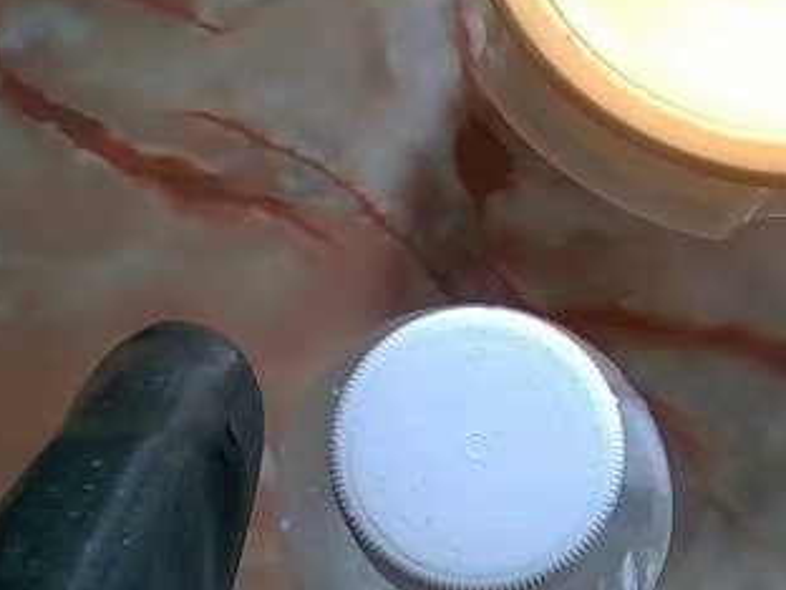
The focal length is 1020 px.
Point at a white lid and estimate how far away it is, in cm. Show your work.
Location: (479, 424)
Opposite edges: (331, 452), (623, 452)
Size in pixels = 623 - 331 = 292 px
Real size ≈ 2.8 cm
Distance from the camera = focal length * real size / size in pixels = 1020 * 2.8 / 292 = 9.8 cm
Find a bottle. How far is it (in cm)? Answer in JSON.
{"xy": [479, 487], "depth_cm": 9.7}
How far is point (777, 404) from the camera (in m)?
0.23
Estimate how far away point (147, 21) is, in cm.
26.1
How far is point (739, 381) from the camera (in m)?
0.24
